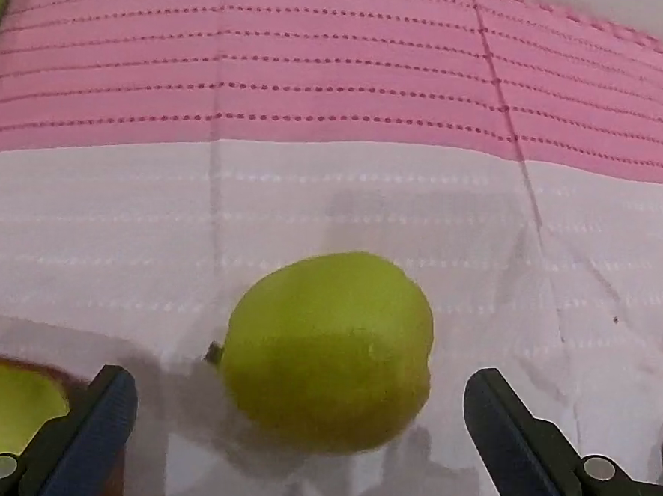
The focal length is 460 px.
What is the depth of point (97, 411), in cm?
8.6
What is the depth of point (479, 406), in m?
0.10
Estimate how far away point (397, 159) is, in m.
0.21
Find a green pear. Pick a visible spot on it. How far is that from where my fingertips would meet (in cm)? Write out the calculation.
Where the fingertips would meet: pixel (296, 366), depth ≈ 13.1 cm
Green pear: pixel (331, 352), depth ≈ 11.3 cm
Forward = object depth - fingertip depth = 11.3 - 13.1 = -1.8 cm
Right of the fingertips ≈ 0.9 cm
Down from the fingertips ≈ -0.8 cm
Total distance = √(forward² + right² + down²) = √((-1.8)² + 0.9² + (-0.8)²) = 2.2 cm
